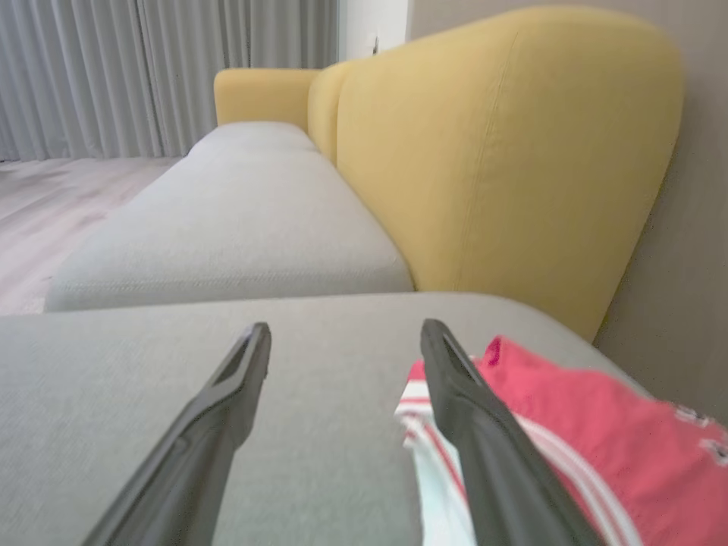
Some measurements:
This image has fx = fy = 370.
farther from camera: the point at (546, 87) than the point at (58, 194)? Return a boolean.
false

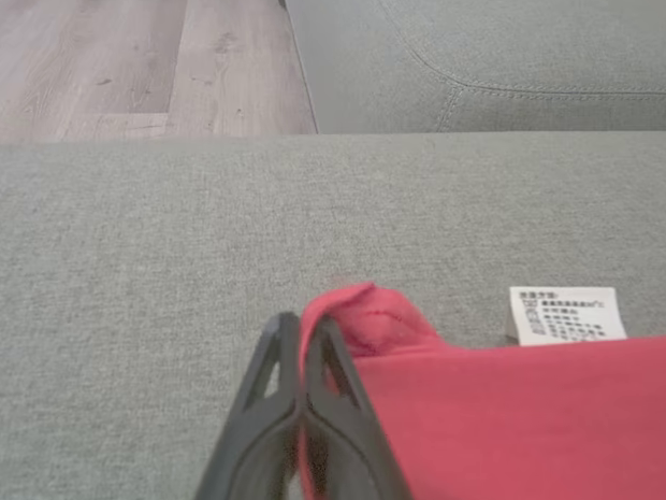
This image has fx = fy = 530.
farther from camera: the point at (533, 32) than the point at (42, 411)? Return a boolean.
true

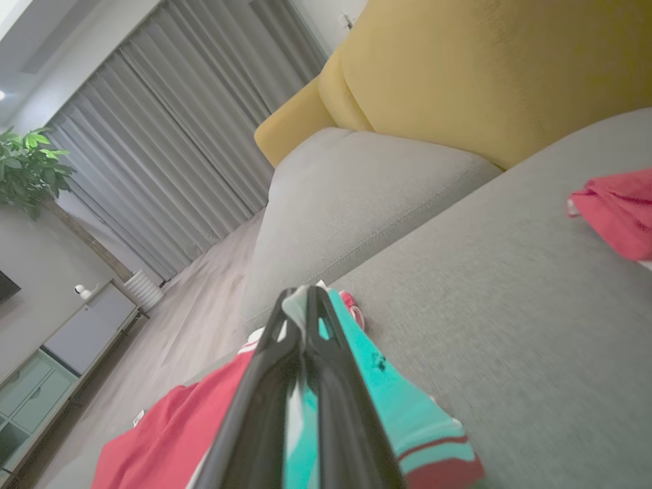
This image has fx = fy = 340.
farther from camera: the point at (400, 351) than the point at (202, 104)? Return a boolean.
false

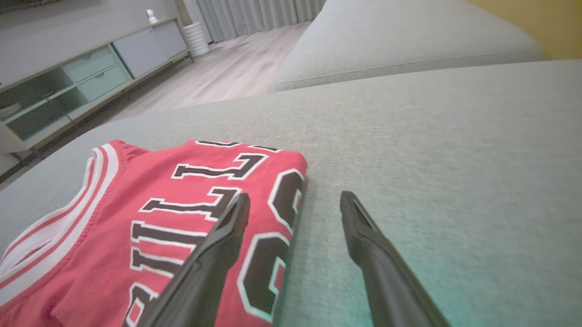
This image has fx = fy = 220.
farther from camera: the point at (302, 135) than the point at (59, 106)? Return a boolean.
false

